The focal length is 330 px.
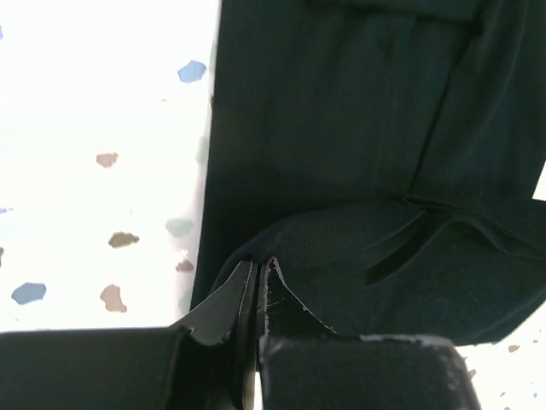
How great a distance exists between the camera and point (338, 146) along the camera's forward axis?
20.4 centimetres

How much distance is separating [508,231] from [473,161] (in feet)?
0.18

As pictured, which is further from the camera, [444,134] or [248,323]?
[444,134]

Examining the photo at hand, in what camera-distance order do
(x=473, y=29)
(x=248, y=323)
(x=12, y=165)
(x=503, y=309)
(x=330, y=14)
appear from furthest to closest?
1. (x=503, y=309)
2. (x=473, y=29)
3. (x=330, y=14)
4. (x=12, y=165)
5. (x=248, y=323)

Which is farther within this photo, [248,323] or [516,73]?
[516,73]

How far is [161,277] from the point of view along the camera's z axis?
19.5 cm

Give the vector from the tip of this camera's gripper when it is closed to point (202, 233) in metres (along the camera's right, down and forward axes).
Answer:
(-0.037, -0.009, 0.048)

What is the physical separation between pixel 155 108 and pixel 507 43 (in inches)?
9.01

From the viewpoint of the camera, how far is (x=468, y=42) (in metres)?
0.22

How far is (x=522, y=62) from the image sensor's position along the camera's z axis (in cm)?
23.3

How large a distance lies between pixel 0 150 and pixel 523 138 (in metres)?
0.34

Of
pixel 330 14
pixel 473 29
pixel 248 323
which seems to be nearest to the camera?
pixel 248 323

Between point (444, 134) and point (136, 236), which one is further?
point (444, 134)

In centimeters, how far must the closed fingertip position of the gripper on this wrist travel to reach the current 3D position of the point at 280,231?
3.9

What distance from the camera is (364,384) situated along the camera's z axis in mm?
30

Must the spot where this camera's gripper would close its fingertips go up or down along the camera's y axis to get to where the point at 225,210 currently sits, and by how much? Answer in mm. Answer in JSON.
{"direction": "up", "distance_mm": 23}

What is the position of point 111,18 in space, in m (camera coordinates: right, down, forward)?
(-0.081, -0.091, 0.159)

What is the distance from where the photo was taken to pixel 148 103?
17.3 cm

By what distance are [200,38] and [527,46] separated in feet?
0.73

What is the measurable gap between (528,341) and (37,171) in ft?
1.44

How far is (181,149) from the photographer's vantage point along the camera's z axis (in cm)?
18.3

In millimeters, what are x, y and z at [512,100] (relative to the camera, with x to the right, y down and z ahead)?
(171, -79, 241)

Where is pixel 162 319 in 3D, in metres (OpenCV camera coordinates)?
(-0.070, 0.068, 0.200)

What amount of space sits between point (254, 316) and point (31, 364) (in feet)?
0.18

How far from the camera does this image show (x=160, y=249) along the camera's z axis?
0.627 ft

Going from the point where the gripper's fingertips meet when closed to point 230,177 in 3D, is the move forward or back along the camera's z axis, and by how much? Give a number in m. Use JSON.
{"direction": "forward", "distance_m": 0.043}

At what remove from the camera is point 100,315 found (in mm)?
188
